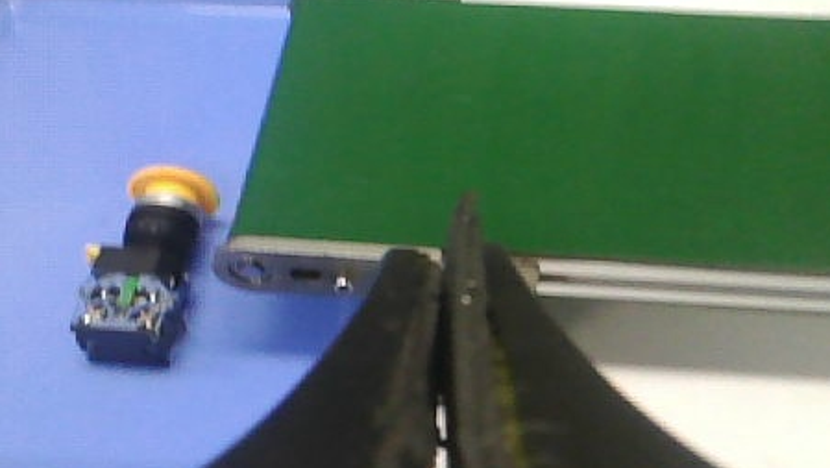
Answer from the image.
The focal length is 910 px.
The shallow blue plastic tray at pixel (54, 65) sits 41.5cm from the gripper's fingertips.
In this image, the green conveyor belt at pixel (653, 137) sits on the gripper's right.
The forward offset of the green conveyor belt at pixel (653, 137) from the gripper's fingertips along the approach axis is 23.2cm.
